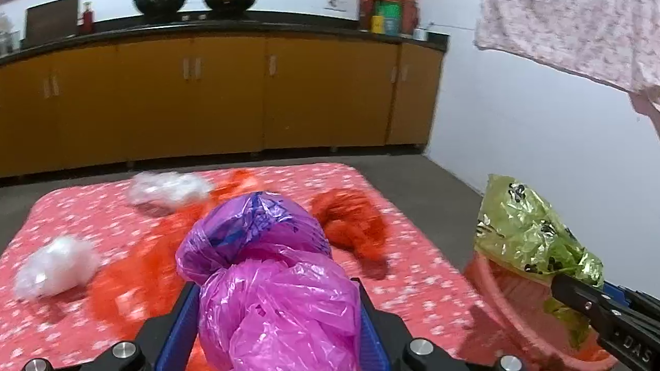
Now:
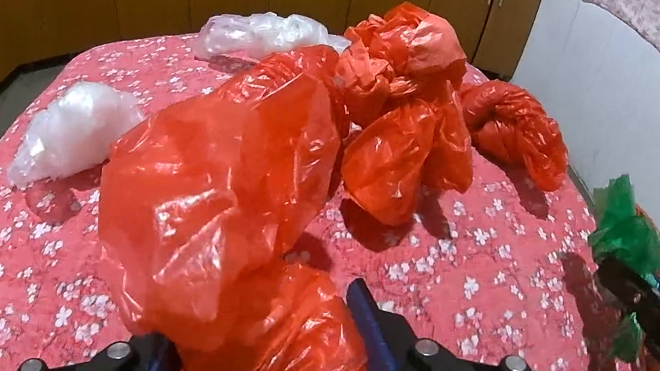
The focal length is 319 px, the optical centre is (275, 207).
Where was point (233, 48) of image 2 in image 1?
[150, 199]
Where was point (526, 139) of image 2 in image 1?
[353, 227]
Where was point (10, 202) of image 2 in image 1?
[18, 310]
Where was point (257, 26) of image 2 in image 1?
[163, 184]
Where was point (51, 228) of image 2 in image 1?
[51, 325]
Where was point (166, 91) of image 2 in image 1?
[110, 234]
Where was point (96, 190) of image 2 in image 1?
[75, 303]
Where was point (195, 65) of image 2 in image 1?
[127, 211]
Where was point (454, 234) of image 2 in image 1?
hidden
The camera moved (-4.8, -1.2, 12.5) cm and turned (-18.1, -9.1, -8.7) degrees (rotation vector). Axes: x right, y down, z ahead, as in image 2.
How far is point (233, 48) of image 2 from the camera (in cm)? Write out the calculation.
In image 1: (150, 199)
Lens distortion: too large to triangulate
Depth: about 24.4 cm
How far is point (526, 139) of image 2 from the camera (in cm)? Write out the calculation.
In image 1: (353, 227)
Lens distortion: too large to triangulate
Depth: about 17.3 cm
